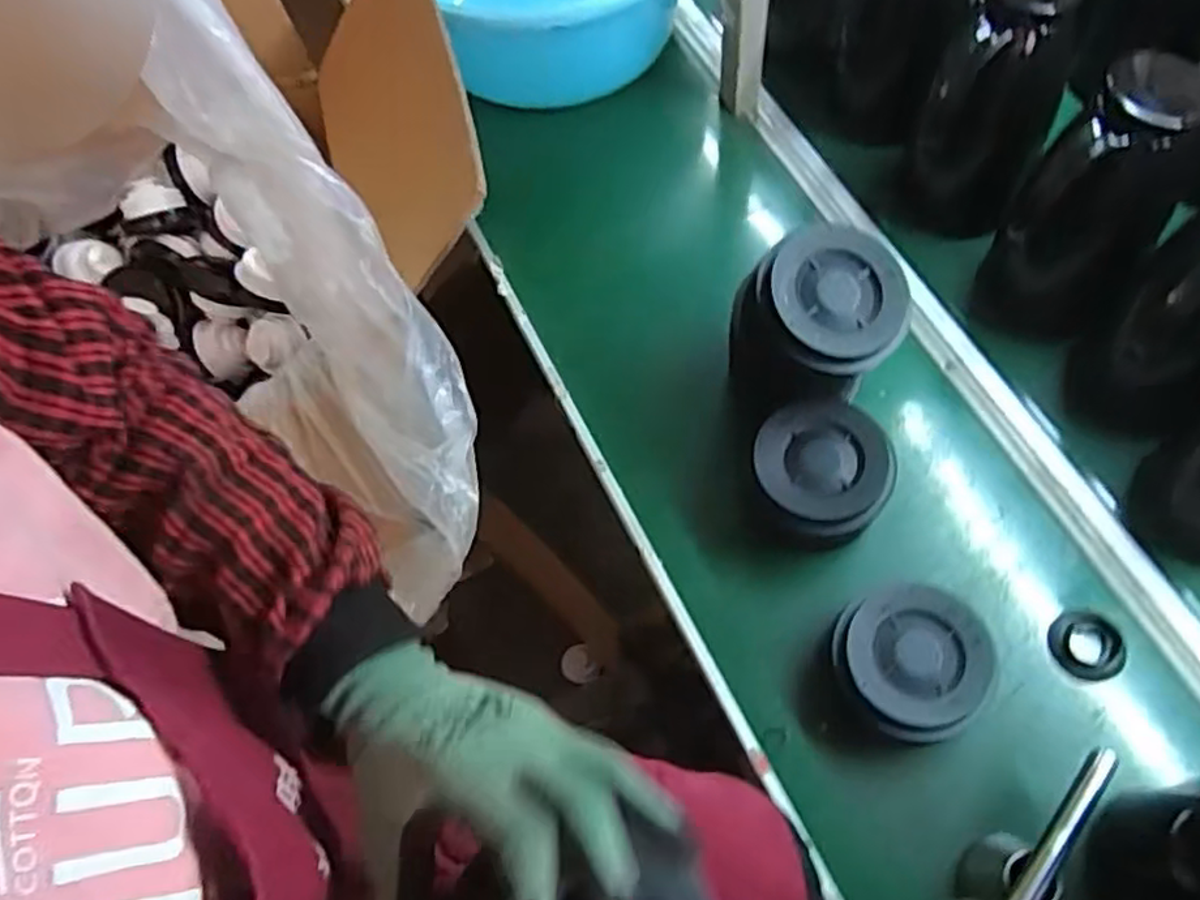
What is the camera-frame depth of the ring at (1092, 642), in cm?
62.6
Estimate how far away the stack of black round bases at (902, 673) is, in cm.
61.5
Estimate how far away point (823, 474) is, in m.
0.643
